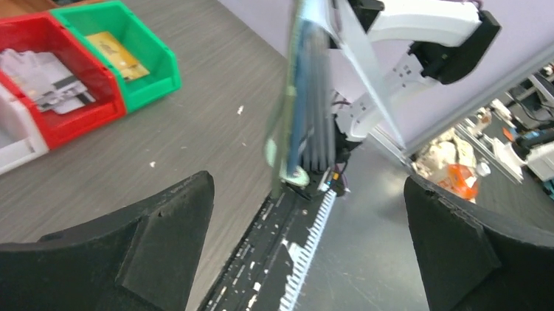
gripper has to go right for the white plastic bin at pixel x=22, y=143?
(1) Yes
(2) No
(2)
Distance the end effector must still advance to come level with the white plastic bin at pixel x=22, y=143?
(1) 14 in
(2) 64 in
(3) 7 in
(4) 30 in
(3)
